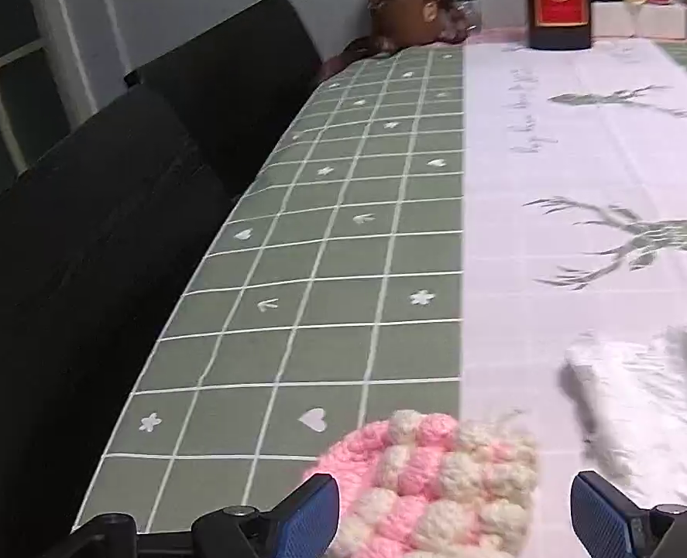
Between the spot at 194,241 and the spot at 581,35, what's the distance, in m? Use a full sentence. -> From the spot at 194,241 to the spot at 581,35 it is 0.618m.
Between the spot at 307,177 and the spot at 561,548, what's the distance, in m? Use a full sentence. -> From the spot at 307,177 to the spot at 561,548 it is 0.396m.
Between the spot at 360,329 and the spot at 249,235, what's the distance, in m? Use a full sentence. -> From the spot at 360,329 to the spot at 249,235 it is 0.162m.
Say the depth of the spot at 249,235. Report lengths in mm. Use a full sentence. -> From the viewpoint of this photo, the spot at 249,235 is 458mm away.
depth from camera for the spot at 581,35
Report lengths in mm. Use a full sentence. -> The spot at 581,35 is at a depth of 733mm.
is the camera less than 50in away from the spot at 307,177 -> Yes
